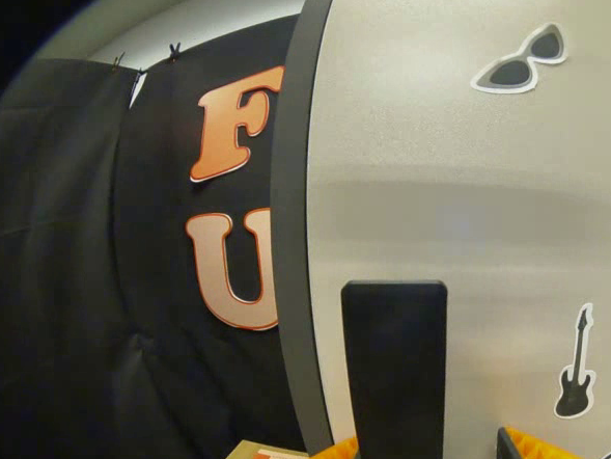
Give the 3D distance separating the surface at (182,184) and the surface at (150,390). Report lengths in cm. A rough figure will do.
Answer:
approx. 63 centimeters
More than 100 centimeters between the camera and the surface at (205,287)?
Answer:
no
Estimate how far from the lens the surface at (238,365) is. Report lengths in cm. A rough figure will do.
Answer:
approx. 78 centimeters
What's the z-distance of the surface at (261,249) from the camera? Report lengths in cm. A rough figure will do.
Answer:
approx. 72 centimeters
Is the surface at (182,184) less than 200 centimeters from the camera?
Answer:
yes
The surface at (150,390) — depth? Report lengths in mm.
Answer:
approx. 808 millimeters
